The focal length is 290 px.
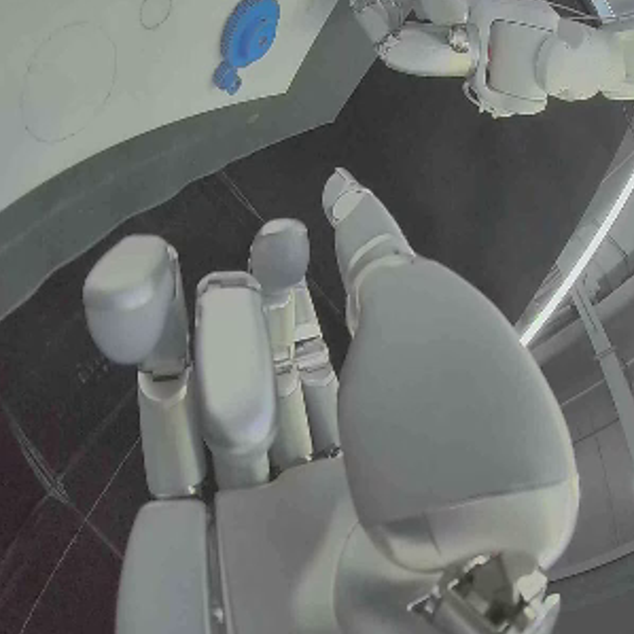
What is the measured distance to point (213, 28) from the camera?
0.564 ft

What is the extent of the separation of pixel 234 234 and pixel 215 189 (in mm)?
143

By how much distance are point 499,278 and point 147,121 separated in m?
1.32

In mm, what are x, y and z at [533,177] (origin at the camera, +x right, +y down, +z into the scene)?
(922, -478, 940)

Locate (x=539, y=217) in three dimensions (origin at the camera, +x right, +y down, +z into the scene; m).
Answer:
(0.988, -0.348, 0.994)

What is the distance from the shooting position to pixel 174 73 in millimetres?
178

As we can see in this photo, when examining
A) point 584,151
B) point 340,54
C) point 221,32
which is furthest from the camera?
point 584,151

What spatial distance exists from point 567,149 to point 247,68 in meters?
1.40

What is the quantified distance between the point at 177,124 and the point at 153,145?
1.10 inches

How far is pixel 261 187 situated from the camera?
3.212 ft

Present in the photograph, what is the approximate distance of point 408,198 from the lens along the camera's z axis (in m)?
1.02

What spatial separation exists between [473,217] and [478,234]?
0.208 feet

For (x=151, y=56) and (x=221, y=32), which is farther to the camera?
(x=221, y=32)

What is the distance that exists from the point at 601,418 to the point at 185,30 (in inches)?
128.91

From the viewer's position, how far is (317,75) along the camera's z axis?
41.4 centimetres

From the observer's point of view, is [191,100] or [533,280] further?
[533,280]

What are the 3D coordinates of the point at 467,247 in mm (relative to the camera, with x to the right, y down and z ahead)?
(627, -231, 1073)

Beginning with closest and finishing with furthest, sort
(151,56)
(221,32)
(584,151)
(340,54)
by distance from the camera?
(151,56) → (221,32) → (340,54) → (584,151)

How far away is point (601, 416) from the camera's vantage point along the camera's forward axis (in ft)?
5.76

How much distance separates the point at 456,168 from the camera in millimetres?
967

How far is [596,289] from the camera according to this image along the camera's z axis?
231.6cm

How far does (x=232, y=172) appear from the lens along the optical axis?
956 millimetres

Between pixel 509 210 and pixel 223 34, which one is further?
pixel 509 210
